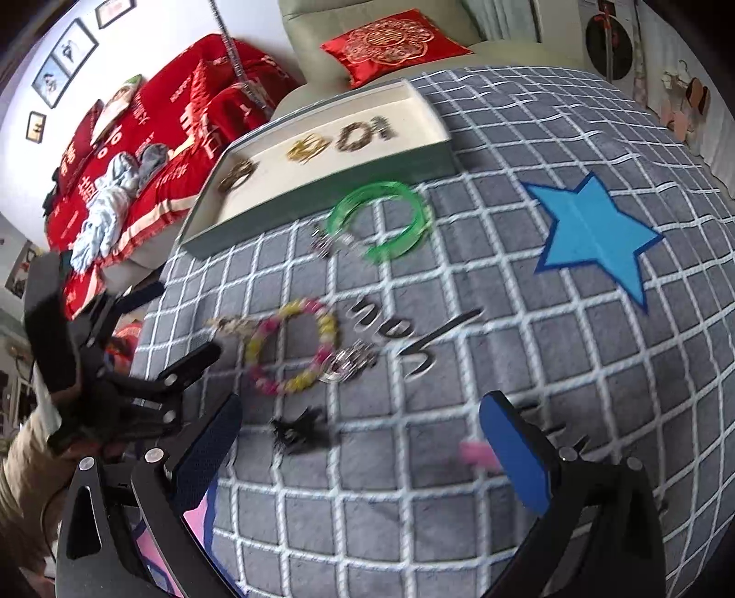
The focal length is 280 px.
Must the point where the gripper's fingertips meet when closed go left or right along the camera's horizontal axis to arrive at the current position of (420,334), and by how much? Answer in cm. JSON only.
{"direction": "right", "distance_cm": 3.3}

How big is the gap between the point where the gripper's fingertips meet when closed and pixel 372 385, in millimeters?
29

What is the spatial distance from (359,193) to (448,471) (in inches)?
8.13

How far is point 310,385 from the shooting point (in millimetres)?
170

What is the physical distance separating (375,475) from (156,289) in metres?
0.24

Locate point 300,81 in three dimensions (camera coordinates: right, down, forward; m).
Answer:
(-0.339, -1.318, 1.176)

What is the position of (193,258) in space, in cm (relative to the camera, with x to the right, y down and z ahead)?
(-20.4, -6.8, 29.9)

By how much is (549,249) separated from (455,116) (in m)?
0.21

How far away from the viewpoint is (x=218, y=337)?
0.718ft

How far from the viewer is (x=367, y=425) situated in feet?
0.48

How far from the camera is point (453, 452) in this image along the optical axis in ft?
0.41

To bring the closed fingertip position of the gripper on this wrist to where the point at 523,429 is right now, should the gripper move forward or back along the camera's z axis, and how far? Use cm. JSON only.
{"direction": "back", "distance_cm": 5.4}

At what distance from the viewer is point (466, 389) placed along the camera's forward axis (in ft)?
0.45

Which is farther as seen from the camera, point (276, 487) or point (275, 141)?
point (275, 141)

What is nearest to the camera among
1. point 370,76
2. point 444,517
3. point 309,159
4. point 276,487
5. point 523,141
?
point 444,517

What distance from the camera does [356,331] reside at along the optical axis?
17.6cm

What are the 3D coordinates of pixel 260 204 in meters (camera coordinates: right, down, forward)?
(-0.087, -0.095, 0.223)

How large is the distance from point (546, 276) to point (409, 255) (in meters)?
0.09

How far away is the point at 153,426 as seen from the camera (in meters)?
0.13

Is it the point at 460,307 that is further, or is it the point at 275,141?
the point at 275,141

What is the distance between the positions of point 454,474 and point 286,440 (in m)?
0.09

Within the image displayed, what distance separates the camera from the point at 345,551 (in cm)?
11.6

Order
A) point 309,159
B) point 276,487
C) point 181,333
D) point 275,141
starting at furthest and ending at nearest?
point 275,141 > point 309,159 > point 181,333 > point 276,487

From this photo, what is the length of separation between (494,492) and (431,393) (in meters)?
0.07

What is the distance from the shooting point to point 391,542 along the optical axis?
0.11m

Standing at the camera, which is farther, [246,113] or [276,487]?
[246,113]

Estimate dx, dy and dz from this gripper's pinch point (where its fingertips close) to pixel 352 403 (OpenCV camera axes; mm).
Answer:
(-5, 14, 27)
